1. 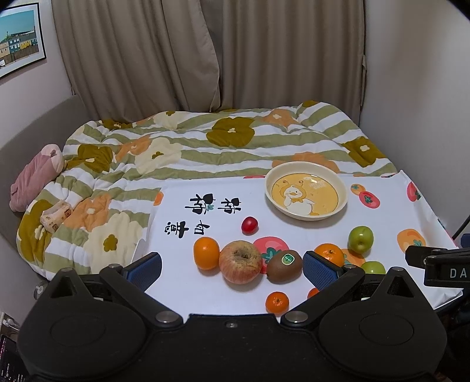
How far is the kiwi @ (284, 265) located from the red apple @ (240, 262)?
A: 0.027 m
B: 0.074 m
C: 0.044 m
B
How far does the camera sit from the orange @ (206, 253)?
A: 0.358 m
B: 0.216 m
A
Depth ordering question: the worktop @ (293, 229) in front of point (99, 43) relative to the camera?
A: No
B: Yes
B
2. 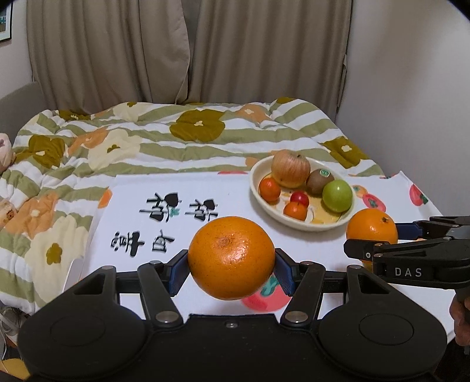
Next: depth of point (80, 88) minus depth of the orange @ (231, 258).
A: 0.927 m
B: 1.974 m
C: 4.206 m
A
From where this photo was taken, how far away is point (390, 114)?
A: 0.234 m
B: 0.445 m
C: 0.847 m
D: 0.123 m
C
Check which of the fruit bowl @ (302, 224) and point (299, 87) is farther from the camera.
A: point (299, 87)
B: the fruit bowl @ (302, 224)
A
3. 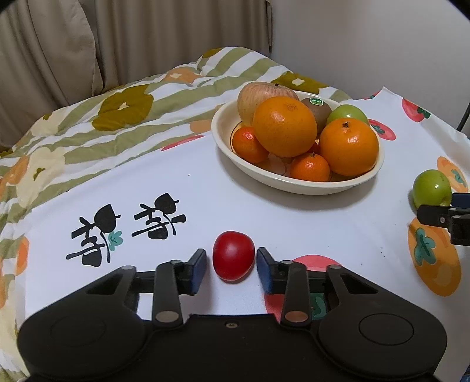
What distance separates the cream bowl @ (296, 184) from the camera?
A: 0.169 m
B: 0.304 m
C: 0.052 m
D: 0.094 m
A
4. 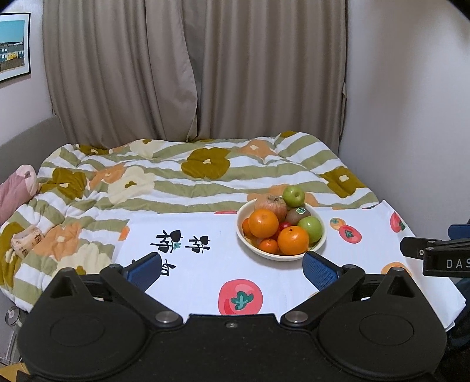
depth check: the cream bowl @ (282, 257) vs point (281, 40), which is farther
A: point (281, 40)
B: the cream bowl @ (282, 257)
A
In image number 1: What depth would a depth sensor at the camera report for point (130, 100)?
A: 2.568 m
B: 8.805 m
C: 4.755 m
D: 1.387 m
D
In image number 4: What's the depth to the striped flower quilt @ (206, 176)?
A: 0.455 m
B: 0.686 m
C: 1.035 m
C
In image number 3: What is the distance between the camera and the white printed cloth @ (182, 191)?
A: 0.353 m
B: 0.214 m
B
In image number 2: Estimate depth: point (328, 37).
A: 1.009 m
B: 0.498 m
A
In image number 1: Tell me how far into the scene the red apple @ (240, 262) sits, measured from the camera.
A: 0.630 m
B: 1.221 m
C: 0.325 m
C
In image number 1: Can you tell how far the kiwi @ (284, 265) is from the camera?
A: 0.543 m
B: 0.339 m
B
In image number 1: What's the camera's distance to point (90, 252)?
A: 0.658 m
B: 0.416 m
A
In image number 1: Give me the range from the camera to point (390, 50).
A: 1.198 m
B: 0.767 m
B
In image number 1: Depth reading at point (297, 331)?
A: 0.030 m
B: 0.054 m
B
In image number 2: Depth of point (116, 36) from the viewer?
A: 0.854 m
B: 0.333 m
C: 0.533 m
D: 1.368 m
A
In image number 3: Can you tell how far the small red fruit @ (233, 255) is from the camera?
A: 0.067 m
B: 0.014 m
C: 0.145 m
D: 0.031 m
C
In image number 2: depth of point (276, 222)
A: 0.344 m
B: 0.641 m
A
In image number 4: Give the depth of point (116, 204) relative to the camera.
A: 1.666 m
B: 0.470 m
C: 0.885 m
C
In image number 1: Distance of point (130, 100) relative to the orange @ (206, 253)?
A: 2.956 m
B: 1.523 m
B
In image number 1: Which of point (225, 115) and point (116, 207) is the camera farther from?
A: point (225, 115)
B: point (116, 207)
A
